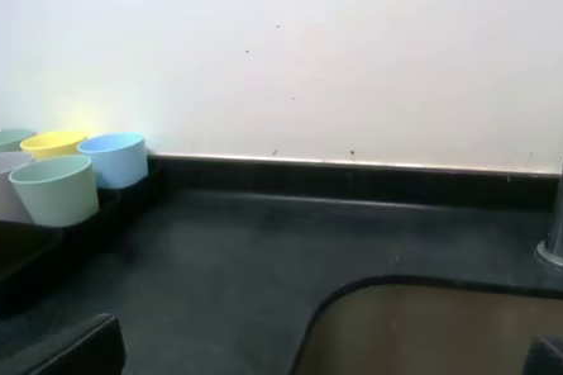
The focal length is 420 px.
From the camera's view, which side of the gripper is the light green cup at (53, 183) on, right or left?
left
Which direction in the picture, left or right, would the light green cup travel if it were pushed directly toward the gripper?
right
